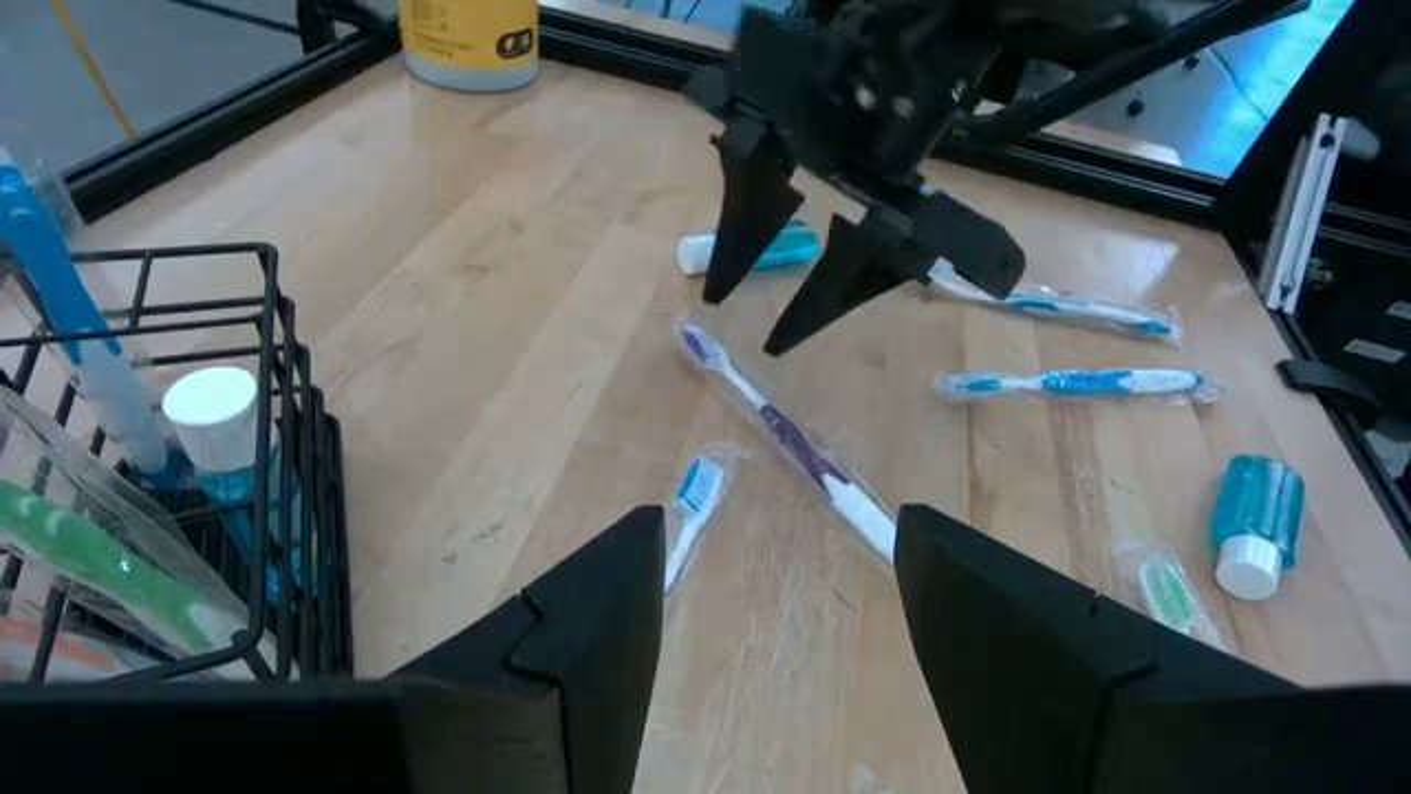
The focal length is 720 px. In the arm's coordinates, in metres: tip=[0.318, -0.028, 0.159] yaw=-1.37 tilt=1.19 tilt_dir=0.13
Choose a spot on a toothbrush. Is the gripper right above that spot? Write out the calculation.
Toothbrush: at (849, 499)
Going straight down, the gripper lands: below the image
Offset right in the image ≈ 0.083 m
Offset up in the image ≈ 0.147 m
Image right, in the arm's axes = (cos(yaw), sin(yaw)) = (cos(-1.37), sin(-1.37)) = (0.199, -0.980)
Image up, in the arm's axes = (-sin(yaw), cos(yaw)) = (0.980, 0.199)
Move = offset right · image right + offset up · image up = 0.083 · (0.199, -0.980) + 0.147 · (0.980, 0.199) = (0.161, -0.052) m
Target = tip + move = (0.318, -0.028) + (0.161, -0.052) = (0.479, -0.080) m
Distance to move = √(0.161² + (-0.052)²) = 0.169 m
Lined up (within 0.02 m)? 0.169 ≥ 0.02, so no
